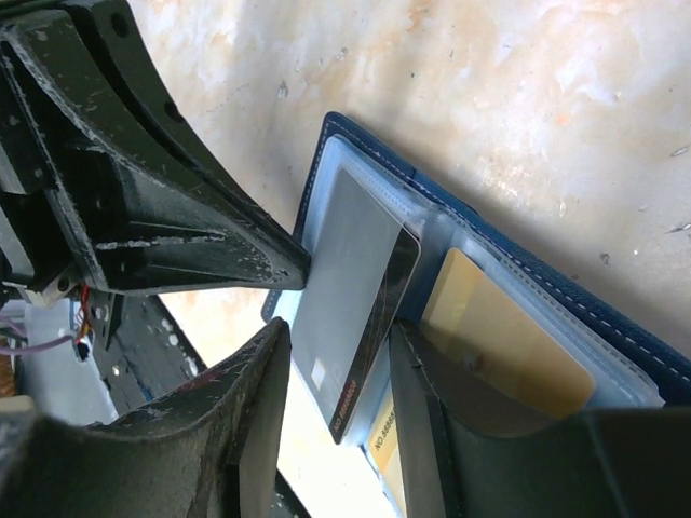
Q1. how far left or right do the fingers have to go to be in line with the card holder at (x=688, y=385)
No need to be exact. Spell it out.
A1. Right seventy-six millimetres.

